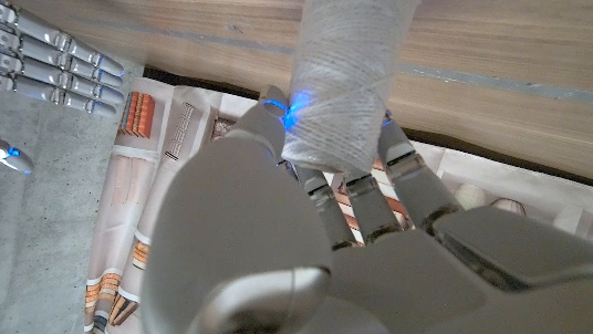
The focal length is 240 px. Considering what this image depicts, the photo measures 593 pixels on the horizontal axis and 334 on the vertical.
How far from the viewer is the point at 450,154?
389mm

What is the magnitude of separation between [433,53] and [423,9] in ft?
0.169

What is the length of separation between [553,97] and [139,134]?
2.513 ft

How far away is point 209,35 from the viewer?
1.058ft

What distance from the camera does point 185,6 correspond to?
26.3 centimetres

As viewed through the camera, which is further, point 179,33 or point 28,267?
point 28,267

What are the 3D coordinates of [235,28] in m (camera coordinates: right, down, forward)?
(-0.068, -0.139, 0.275)

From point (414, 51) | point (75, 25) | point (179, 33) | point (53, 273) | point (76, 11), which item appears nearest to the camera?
point (414, 51)

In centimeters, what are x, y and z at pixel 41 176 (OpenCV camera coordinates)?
(-71.8, 2.4, 63.9)

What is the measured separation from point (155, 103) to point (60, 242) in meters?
0.532

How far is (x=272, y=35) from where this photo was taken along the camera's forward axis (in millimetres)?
264

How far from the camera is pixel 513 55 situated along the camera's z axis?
0.179 m

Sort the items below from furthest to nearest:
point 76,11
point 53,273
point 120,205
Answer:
point 53,273
point 120,205
point 76,11

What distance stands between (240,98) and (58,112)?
1.782ft

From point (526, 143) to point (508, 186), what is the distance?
0.292ft

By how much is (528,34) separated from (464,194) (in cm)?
29.4

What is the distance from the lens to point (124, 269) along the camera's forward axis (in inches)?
25.09

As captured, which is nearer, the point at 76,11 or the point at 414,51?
the point at 414,51

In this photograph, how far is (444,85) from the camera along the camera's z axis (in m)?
0.250

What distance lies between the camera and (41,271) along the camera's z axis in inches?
27.07

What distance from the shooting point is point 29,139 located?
23.61 inches

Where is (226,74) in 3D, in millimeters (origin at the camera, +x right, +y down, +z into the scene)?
(-141, -167, 492)

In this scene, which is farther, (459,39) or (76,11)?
(76,11)
